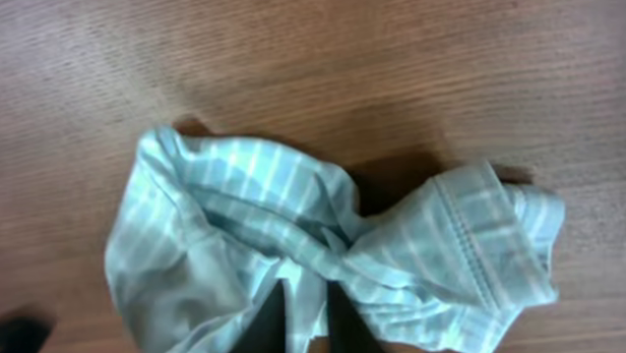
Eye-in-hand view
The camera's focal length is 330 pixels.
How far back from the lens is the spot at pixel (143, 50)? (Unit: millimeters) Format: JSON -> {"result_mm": 145}
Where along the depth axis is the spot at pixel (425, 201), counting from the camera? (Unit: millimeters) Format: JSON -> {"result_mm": 127}
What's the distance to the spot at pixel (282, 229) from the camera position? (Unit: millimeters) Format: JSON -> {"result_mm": 154}
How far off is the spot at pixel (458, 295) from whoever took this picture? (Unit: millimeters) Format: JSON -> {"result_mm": 131}
